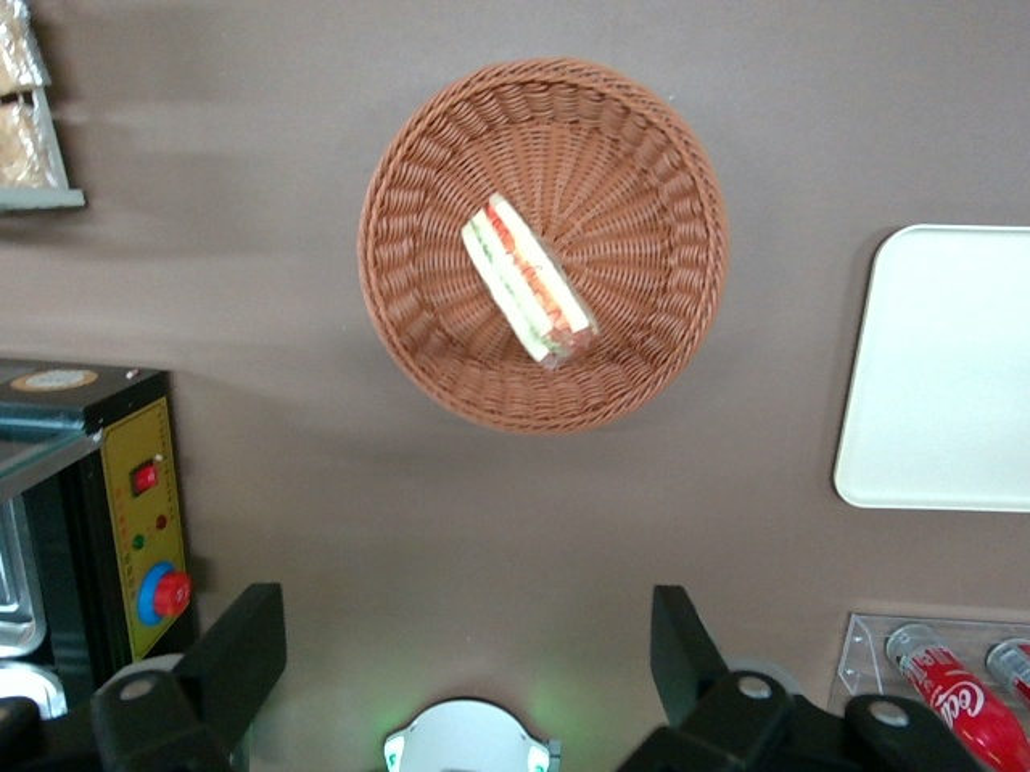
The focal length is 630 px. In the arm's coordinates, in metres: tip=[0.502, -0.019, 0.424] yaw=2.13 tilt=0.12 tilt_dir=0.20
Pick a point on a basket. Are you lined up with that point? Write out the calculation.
Basket: at (605, 172)
Spot straight below the gripper: (523, 323)
Offset right in the image ≈ 0.069 m
Offset up in the image ≈ 0.128 m
Image right, in the arm's axes = (cos(yaw), sin(yaw)) = (cos(2.13), sin(2.13)) = (-0.531, 0.848)
Image up, in the arm's axes = (-sin(yaw), cos(yaw)) = (-0.848, -0.531)
Move = offset right * image right + offset up * image up = 0.069 * (-0.531, 0.848) + 0.128 * (-0.848, -0.531) = (-0.145, -0.009) m
Goal = tip + move = (0.502, -0.019) + (-0.145, -0.009) = (0.357, -0.028) m
Length of the move = sqrt((-0.145)^2 + (-0.009)^2) = 0.145 m
Lined up (within 0.02 m)? 0.145 >= 0.02, so no
